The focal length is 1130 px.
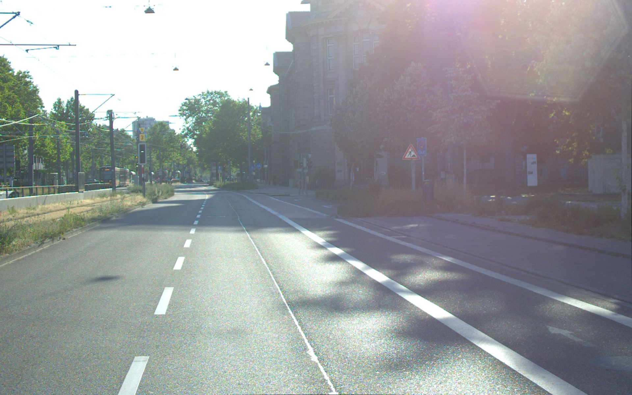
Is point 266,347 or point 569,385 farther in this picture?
point 266,347

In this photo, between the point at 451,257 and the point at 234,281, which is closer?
the point at 234,281

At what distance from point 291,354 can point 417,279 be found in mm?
7133

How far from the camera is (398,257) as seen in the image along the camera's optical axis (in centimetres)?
2068

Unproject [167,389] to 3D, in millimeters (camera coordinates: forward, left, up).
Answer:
(8114, 1055, -1402)

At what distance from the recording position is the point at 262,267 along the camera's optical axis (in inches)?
739

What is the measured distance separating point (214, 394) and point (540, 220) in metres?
22.4

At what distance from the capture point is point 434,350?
10040 mm

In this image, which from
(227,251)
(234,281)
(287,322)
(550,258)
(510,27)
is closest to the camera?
(287,322)

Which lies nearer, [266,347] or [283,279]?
[266,347]

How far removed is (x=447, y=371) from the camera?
8.92m

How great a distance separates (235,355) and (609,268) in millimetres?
9877

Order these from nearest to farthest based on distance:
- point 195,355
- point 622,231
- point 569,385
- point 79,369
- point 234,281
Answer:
point 569,385 → point 79,369 → point 195,355 → point 234,281 → point 622,231

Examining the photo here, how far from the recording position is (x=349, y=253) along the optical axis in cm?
2202

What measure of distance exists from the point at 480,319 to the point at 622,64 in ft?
45.5

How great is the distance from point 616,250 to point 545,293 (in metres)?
6.34

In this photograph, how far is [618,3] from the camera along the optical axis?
963 inches

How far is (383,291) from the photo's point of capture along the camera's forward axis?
14890 mm

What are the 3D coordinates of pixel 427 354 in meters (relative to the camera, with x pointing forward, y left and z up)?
(9.77, -0.99, -1.39)

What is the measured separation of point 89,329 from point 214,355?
203 cm

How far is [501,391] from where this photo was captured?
321 inches

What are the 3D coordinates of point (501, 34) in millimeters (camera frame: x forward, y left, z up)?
(59721, -9944, 8367)

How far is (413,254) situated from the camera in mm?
21515
